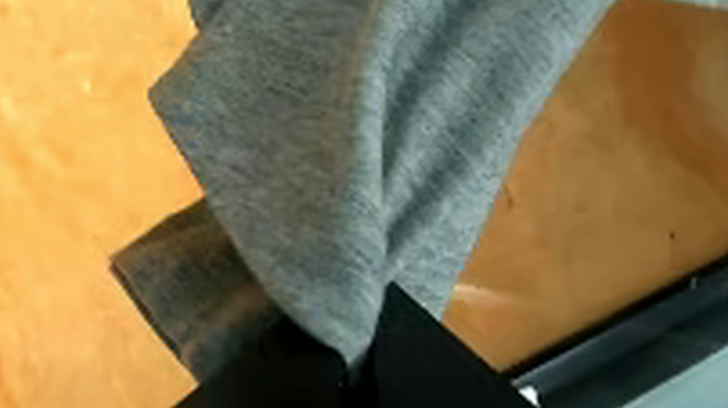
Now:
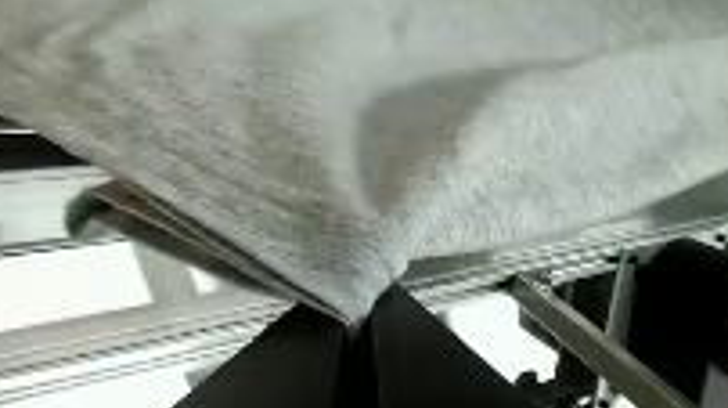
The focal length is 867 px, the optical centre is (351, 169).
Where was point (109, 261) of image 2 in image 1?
out of view
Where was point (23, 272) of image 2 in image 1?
out of view
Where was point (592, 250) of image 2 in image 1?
out of view
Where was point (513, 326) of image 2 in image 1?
out of view
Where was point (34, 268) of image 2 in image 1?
out of view
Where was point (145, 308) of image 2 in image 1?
out of view
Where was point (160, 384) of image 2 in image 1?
out of view
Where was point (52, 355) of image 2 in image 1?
out of view
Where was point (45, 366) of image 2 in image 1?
out of view
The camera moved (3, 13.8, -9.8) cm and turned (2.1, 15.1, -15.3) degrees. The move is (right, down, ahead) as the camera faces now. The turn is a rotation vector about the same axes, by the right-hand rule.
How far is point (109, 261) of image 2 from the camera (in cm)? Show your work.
Same point in image 1: out of view, so can't triangulate
Depth by eye ≈ 43.0 cm
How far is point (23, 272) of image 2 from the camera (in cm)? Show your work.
Same point in image 1: out of view, so can't triangulate
Depth by eye ≈ 40.3 cm
